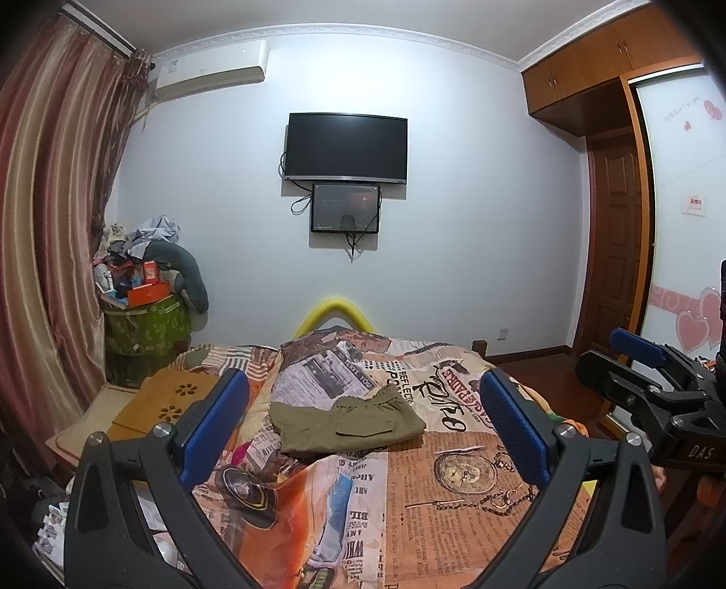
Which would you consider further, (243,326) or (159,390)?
(243,326)

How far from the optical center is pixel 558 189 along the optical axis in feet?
5.902

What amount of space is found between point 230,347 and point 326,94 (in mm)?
1593

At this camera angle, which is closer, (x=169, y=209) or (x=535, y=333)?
(x=169, y=209)

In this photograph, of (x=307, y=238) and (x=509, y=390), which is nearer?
(x=509, y=390)

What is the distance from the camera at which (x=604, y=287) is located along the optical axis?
167.8 cm

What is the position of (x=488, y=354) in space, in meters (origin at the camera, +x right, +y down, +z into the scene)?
(0.974, 0.493, 2.009)

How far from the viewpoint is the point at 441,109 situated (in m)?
1.567

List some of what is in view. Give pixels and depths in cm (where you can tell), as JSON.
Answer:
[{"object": "newspaper-print cover", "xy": [458, 499], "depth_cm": 35.6}, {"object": "TV", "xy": [346, 147], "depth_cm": 149.5}, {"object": "olive-green pants", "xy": [347, 424], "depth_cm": 55.9}, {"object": "wardrobe", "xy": [680, 166]}]

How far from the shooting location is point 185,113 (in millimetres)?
1350

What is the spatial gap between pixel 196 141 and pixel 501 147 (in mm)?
2139

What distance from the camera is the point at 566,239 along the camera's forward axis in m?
1.897

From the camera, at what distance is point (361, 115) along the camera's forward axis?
1.462m

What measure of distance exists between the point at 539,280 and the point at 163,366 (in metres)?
2.703

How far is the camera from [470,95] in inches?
61.50

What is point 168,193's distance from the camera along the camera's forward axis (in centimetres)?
145.7

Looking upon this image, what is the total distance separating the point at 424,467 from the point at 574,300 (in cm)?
242.1

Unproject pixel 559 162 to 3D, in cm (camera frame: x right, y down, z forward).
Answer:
(166.6, -110.8, 175.4)
